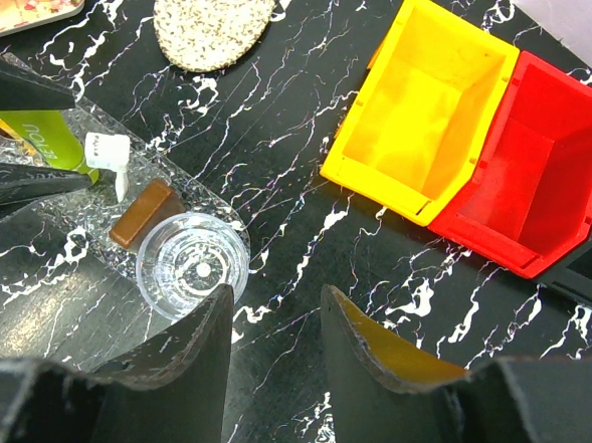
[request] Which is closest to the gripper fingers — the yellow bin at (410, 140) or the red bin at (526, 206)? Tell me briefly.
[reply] The yellow bin is the closer one.
